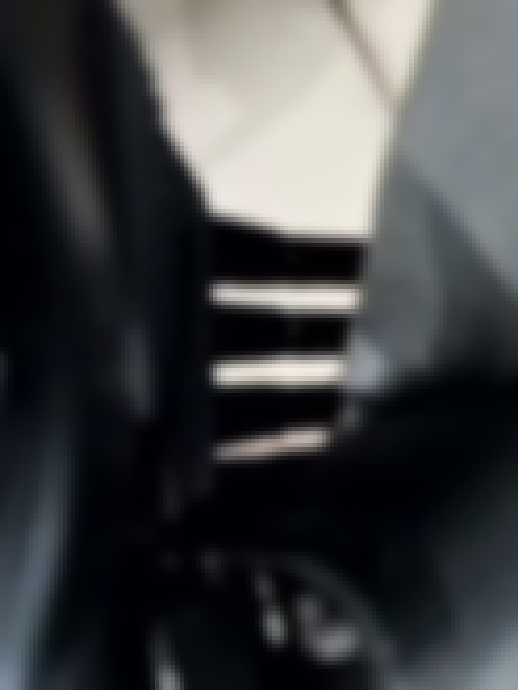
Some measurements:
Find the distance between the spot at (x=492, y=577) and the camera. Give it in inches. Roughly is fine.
3 inches.
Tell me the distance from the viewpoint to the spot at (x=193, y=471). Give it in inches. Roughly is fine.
3 inches.
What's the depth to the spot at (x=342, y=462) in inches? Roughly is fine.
3 inches.
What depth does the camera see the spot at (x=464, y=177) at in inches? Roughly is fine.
4 inches.
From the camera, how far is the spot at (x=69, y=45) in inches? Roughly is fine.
2 inches.
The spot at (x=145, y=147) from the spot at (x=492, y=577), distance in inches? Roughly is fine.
3 inches.
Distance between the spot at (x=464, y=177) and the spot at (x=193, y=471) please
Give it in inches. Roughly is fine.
3 inches.
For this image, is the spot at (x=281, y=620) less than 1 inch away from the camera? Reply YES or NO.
NO.
